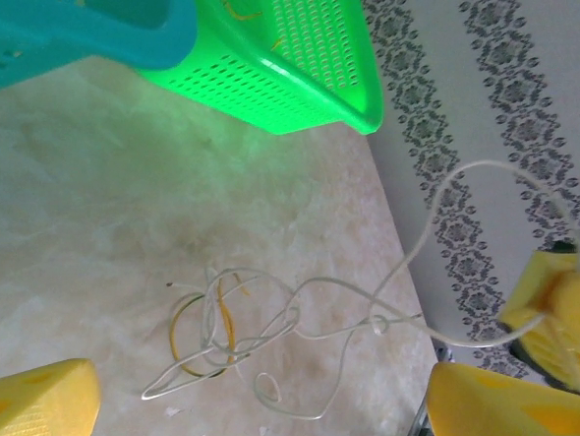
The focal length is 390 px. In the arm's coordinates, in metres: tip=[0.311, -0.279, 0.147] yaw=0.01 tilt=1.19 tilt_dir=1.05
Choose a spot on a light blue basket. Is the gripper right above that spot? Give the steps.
Light blue basket: pixel (160, 36)
Where the gripper would land: (28, 402)
Offset right in the image ≈ -0.033 m (as if seen from straight overhead; perspective puts the point's pixel right of the landing spot)
Offset up in the image ≈ 0.110 m
Image right, in the arm's axes = (cos(yaw), sin(yaw)) = (cos(0.01), sin(0.01)) = (1.000, 0.010)
Image up, in the arm's axes = (-sin(yaw), cos(yaw)) = (-0.010, 1.000)
Move = offset right · image right + offset up · image up = -0.033 · (1.000, 0.010) + 0.110 · (-0.010, 1.000) = (-0.034, 0.110) m
Target = tip + move = (0.311, -0.279) + (-0.034, 0.110) = (0.277, -0.169) m
Length of the move = √((-0.034)² + 0.110²) = 0.115 m
Lined up (within 0.02 m)? 0.115 ≥ 0.02, so no
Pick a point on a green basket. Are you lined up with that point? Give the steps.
Green basket: pixel (287, 66)
Where the gripper would land: (28, 402)
Offset right in the image ≈ 0.050 m
Offset up in the image ≈ 0.179 m
Image right, in the arm's axes = (cos(yaw), sin(yaw)) = (cos(0.01), sin(0.01)) = (1.000, 0.010)
Image up, in the arm's axes = (-sin(yaw), cos(yaw)) = (-0.010, 1.000)
Move = offset right · image right + offset up · image up = 0.050 · (1.000, 0.010) + 0.179 · (-0.010, 1.000) = (0.048, 0.179) m
Target = tip + move = (0.311, -0.279) + (0.048, 0.179) = (0.359, -0.100) m
Length of the move = √(0.048² + 0.179²) = 0.185 m
Lined up (within 0.02 m)? 0.185 ≥ 0.02, so no
